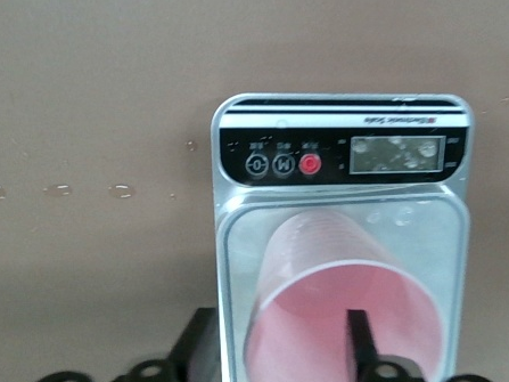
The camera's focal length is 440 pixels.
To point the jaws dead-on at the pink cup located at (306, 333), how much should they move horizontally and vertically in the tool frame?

right: 0.9 cm; down: 2.9 cm

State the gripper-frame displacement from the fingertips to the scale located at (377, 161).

right: 4.9 cm; up: 5.7 cm; forward: 9.3 cm

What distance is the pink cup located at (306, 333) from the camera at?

around 22.6 cm

